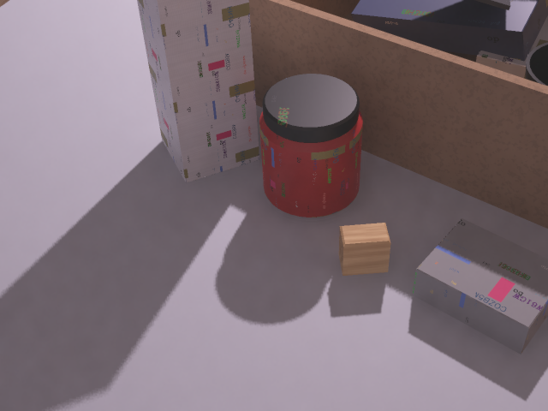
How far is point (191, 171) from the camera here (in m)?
0.656

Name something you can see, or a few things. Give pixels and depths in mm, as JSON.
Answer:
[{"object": "jar", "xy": [311, 145], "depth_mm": 569}]

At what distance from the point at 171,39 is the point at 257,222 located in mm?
163

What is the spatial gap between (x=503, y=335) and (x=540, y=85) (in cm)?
18.1

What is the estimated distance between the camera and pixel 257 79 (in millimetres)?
720

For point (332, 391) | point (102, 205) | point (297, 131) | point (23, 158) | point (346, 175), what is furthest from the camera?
point (23, 158)

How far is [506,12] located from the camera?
28.07 inches

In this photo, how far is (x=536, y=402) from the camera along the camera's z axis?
0.491 m

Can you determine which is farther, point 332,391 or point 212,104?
point 212,104

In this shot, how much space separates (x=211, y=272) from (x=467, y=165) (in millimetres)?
228

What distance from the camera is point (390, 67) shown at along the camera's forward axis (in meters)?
0.610

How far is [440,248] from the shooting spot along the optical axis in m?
0.553

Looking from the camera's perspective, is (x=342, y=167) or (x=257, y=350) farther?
(x=342, y=167)

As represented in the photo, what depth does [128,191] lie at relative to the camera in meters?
0.657

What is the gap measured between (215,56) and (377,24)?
0.253m

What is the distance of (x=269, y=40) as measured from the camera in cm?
68.0

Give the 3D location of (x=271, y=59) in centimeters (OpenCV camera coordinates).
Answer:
(-0.3, -13.4, 69.2)

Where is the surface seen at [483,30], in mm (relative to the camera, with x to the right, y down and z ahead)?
(199, -166, 713)
